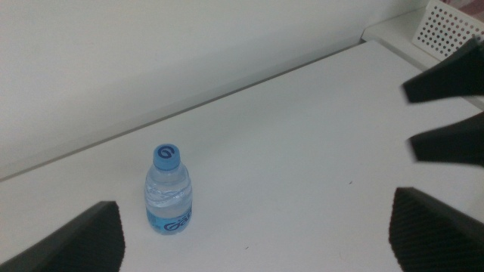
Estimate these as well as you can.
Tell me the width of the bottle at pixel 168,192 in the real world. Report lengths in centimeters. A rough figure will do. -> Approx. 6cm
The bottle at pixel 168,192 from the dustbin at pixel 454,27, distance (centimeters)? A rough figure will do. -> Approx. 86cm
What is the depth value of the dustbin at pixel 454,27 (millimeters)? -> Approx. 892mm
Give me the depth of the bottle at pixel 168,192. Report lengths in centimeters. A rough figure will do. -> Approx. 45cm
